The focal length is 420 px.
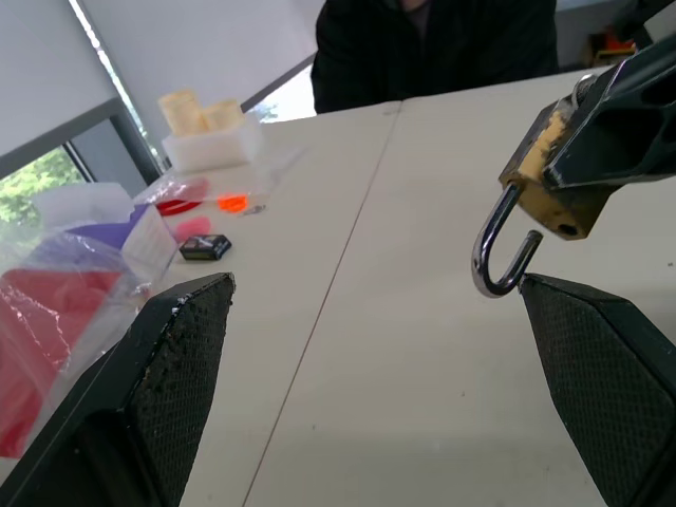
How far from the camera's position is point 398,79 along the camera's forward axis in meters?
0.82

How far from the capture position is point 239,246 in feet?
1.38

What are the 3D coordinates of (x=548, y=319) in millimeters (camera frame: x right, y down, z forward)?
(45, 13, 88)

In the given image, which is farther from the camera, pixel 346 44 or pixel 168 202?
pixel 346 44

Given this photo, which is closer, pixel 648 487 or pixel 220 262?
pixel 648 487

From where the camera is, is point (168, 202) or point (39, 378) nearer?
point (39, 378)

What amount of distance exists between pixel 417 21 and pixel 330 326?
2.301ft

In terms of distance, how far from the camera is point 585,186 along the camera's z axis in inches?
3.67

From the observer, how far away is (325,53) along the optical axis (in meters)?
0.83

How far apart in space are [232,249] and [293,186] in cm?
12.9

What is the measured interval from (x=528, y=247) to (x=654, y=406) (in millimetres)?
56

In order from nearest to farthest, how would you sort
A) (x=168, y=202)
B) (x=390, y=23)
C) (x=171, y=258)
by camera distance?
(x=171, y=258)
(x=168, y=202)
(x=390, y=23)

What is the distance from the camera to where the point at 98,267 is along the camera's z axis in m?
0.32

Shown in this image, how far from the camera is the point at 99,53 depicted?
0.91 meters

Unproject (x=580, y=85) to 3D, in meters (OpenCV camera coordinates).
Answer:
(0.058, -0.041, 0.098)

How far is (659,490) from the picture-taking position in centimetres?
6.1

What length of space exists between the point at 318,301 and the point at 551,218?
0.762 ft

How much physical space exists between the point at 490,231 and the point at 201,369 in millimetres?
75

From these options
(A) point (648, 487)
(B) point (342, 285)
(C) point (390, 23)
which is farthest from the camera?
(C) point (390, 23)

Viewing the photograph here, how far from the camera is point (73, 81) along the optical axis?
0.86 metres

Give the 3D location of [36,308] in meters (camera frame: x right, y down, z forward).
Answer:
(-0.200, 0.035, 0.272)

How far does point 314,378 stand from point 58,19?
96.9 centimetres

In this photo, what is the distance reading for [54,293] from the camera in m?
0.28
